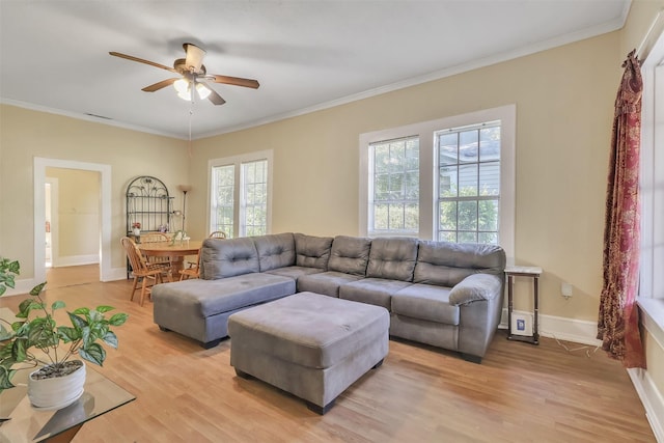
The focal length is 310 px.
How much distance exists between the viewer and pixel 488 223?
11.3 feet

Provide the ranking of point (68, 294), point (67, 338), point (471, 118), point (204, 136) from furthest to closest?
1. point (204, 136)
2. point (68, 294)
3. point (471, 118)
4. point (67, 338)

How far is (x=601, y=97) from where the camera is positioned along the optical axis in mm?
2830

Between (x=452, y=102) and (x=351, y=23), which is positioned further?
(x=452, y=102)

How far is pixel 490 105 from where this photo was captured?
3.37 metres

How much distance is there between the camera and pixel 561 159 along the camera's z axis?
9.84ft

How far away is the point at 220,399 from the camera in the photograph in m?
2.04

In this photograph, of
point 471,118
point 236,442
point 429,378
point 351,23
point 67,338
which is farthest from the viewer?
point 471,118

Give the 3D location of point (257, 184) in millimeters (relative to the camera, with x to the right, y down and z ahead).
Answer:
(-1370, -690, 5734)

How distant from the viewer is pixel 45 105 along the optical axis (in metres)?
4.83

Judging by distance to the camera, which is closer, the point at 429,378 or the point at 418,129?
the point at 429,378

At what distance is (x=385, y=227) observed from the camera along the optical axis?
4.20m

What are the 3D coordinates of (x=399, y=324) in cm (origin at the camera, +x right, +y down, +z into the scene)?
(64, 96, 290)

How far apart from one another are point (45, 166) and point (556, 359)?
7165 mm

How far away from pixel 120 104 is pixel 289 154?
2657 millimetres

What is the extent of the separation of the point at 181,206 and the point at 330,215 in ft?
12.7

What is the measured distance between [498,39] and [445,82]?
71 cm

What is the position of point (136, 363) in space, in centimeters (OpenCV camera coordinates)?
(-159, 116, 253)

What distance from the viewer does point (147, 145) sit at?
6.16 metres

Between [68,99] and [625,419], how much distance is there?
687 centimetres

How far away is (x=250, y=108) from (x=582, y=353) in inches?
201

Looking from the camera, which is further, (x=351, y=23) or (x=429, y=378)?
(x=351, y=23)

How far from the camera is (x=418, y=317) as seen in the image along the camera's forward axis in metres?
2.77
